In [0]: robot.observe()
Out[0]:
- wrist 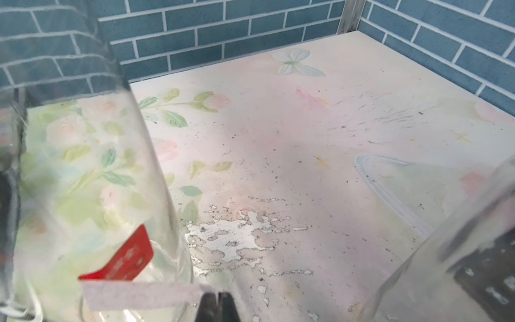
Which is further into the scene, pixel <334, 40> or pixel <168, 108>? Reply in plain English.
Looking at pixel <334, 40> and pixel <168, 108>, the one further back is pixel <334, 40>.
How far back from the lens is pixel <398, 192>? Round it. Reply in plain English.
From the viewpoint of this photo, pixel <398, 192> is 38 cm away.
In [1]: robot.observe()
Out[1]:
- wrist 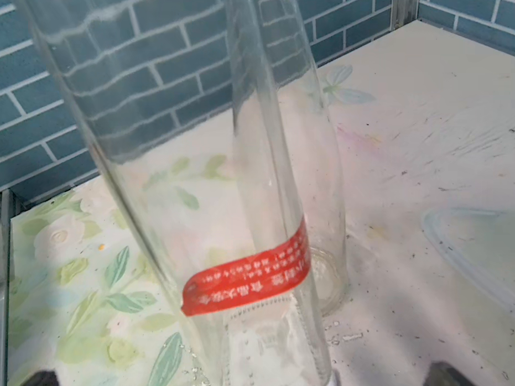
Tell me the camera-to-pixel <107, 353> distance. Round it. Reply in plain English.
Pixel <107, 353> appears at a camera distance of 35 cm.
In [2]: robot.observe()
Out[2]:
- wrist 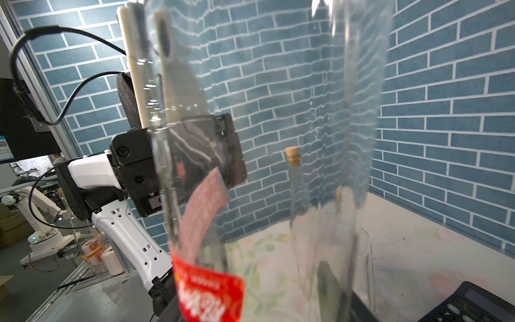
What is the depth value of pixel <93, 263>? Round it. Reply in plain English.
Pixel <93, 263> sits 71 cm from the camera.
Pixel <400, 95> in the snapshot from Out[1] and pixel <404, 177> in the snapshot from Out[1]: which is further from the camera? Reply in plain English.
Checking pixel <400, 95> in the snapshot from Out[1] against pixel <404, 177> in the snapshot from Out[1], the farther from the camera turns out to be pixel <400, 95> in the snapshot from Out[1].
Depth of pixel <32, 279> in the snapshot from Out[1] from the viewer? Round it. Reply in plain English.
Pixel <32, 279> in the snapshot from Out[1] appears at a camera distance of 42 cm.
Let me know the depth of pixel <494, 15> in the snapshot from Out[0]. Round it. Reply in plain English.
Looking through the camera, pixel <494, 15> in the snapshot from Out[0] is about 53 cm away.
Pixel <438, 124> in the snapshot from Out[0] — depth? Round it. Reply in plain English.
Pixel <438, 124> in the snapshot from Out[0] is at a depth of 49 cm.
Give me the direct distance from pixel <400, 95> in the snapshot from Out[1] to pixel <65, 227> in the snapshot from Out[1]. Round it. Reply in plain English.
The actual distance between pixel <400, 95> in the snapshot from Out[1] and pixel <65, 227> in the snapshot from Out[1] is close to 48 cm.
